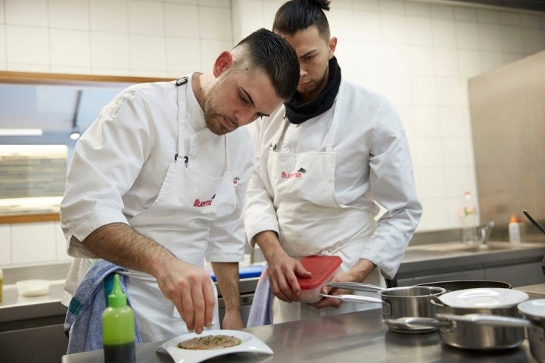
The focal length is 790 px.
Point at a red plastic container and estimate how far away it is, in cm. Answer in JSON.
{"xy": [318, 275], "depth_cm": 205.9}
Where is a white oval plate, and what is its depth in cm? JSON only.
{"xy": [483, 298], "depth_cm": 157.2}
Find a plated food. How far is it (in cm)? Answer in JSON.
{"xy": [210, 342], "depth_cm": 161.8}
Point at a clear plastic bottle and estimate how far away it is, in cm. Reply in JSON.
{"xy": [469, 219], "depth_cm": 399.8}
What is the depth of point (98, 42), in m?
3.36
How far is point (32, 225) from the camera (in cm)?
319.2
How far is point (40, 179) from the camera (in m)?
3.37
